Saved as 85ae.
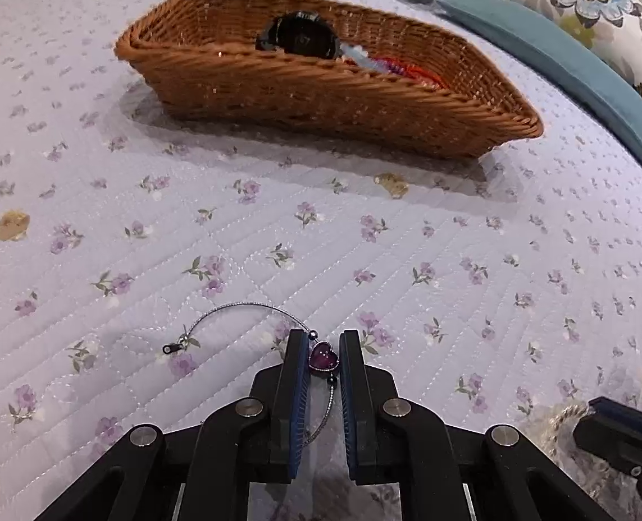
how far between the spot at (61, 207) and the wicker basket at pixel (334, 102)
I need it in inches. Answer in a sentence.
I'd say 6.2 inches.
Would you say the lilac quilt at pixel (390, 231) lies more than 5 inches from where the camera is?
Yep.
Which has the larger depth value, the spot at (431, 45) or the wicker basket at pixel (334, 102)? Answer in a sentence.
The spot at (431, 45) is the more distant one.
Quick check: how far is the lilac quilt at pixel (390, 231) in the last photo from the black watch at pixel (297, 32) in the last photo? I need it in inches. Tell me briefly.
Approximately 7.0 inches.
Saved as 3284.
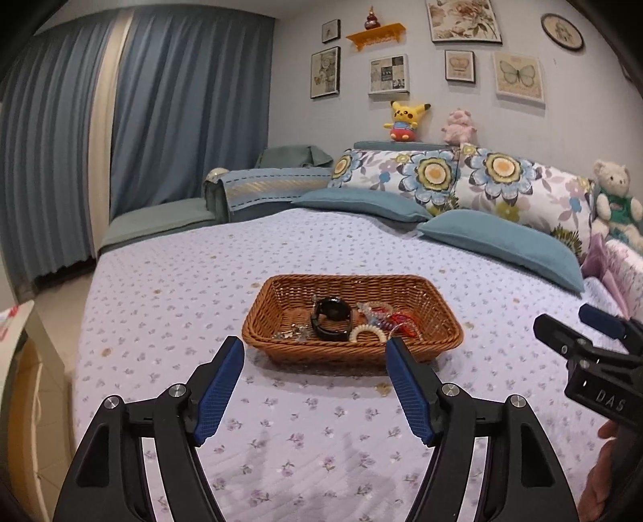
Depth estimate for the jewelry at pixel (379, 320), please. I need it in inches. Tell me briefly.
About 14.4 inches.
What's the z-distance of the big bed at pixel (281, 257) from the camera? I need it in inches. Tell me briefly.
Roughly 26.5 inches.
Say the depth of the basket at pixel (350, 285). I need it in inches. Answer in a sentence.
The basket at pixel (350, 285) sits about 17.2 inches away.
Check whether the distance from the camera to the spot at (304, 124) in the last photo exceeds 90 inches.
Nope.
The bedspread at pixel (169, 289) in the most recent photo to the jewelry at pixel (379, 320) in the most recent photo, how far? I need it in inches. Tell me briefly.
roughly 17.3 inches
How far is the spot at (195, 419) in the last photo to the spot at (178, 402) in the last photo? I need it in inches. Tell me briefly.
Just about 0.4 inches.
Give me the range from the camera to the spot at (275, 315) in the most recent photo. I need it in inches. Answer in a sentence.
It's roughly 15.6 inches from the lens.
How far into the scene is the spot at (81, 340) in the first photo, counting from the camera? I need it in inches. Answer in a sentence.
The spot at (81, 340) in the first photo sits about 4.1 inches away.
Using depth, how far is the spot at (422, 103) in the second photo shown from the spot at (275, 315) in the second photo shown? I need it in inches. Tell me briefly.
Approximately 57.7 inches.
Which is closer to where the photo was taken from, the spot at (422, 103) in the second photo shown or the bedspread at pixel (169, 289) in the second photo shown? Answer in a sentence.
That would be the bedspread at pixel (169, 289) in the second photo shown.
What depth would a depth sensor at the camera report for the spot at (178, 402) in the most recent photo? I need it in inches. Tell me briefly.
Approximately 2.6 inches.
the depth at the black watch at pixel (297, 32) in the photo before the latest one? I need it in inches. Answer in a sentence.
Its depth is about 9.0 inches.
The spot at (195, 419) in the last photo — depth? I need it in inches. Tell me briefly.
Somewhere near 2.5 inches.
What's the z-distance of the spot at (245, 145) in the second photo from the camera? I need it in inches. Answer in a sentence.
The spot at (245, 145) in the second photo sits about 85.0 inches away.
